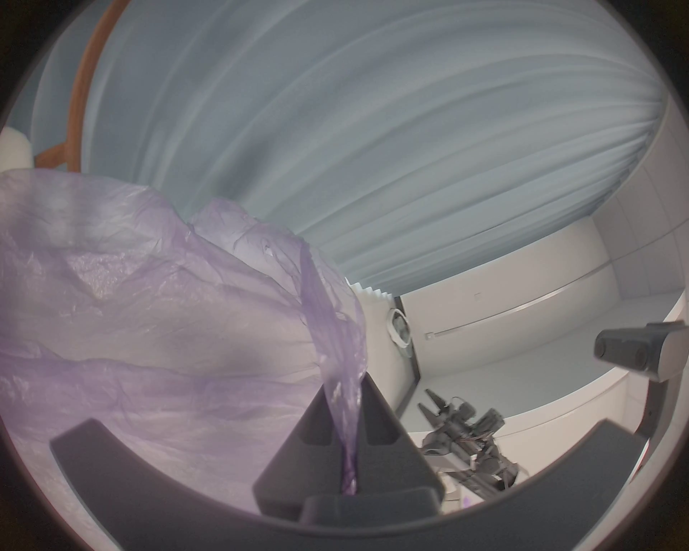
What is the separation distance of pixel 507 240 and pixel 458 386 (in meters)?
1.402

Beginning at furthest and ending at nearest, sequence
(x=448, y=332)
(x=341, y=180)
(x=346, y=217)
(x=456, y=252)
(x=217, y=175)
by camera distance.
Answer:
(x=448, y=332) → (x=456, y=252) → (x=346, y=217) → (x=341, y=180) → (x=217, y=175)

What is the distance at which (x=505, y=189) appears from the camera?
1.850 feet

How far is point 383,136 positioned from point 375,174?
96mm

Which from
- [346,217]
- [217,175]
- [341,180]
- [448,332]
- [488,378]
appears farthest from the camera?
[448,332]

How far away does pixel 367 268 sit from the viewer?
3.623ft

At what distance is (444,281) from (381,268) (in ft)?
3.732

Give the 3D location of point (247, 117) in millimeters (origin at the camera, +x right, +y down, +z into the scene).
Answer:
(-178, -294, 254)

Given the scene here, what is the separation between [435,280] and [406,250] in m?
0.923

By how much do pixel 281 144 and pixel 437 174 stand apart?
46.1 cm

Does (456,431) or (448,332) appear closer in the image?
(456,431)

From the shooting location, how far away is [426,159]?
388 millimetres

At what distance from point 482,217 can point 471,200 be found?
0.250 m

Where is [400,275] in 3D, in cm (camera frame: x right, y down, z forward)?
(40.9, -0.4, 132.2)

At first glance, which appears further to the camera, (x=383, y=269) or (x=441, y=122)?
(x=383, y=269)

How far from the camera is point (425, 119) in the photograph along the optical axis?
13.12 inches

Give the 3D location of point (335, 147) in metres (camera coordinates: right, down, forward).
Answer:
(-0.021, -0.307, 0.389)

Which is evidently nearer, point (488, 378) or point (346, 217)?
point (346, 217)

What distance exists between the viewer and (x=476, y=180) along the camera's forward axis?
0.511 m

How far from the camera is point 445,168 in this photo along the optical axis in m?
0.478

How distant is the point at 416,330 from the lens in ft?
6.672

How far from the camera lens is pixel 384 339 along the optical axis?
1.599 metres

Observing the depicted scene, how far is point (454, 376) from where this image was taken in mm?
1740
